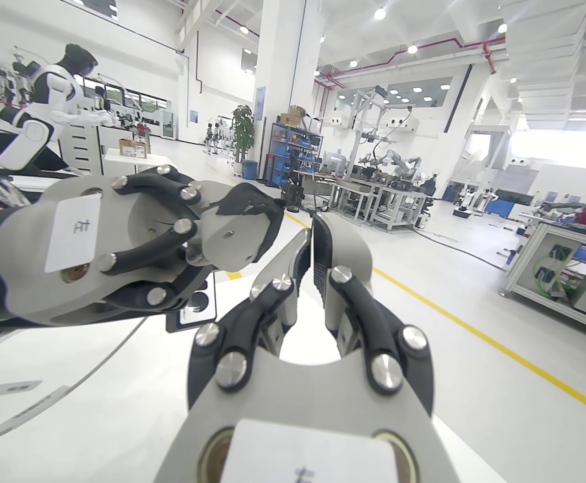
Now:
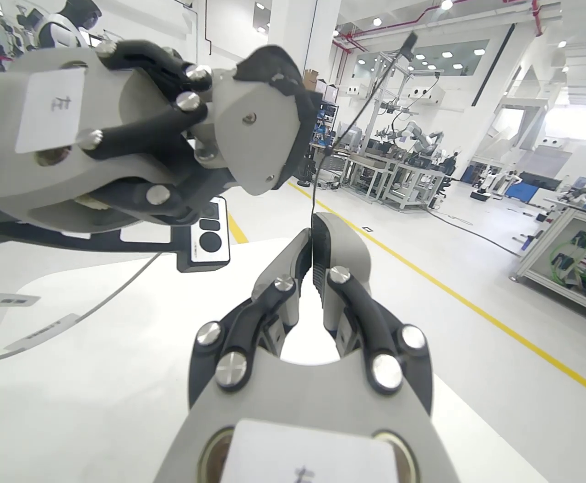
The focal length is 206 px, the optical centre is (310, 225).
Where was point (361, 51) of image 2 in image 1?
[341, 88]
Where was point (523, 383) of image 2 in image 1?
[523, 405]
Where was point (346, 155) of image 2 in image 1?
[332, 181]
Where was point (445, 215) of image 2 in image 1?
[431, 233]
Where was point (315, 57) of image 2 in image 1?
[299, 95]
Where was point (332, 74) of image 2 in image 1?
[315, 108]
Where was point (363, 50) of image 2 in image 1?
[342, 87]
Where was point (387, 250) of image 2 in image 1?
[378, 272]
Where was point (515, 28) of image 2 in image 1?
[473, 68]
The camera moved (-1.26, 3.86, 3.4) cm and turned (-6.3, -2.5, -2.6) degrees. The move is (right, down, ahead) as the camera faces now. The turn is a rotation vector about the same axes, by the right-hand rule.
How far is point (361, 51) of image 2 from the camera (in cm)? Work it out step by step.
Match in image 1: (341, 88)
Lens distortion: small
Without the rotation = (341, 88) rotated by (6.3, 2.5, 2.6) degrees = (361, 53)
Disparity in y = 53 − 51 = 2 px, too small to triangulate
Depth ≈ 730.9 cm
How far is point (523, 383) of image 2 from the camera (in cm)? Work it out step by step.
Match in image 1: (523, 405)
Lens distortion: small
Without the rotation = (523, 405) rotated by (6.3, 2.5, 2.6) degrees = (515, 384)
Disparity in x = 515 − 523 = -8 px, too small to triangulate
Depth ≈ 122.9 cm
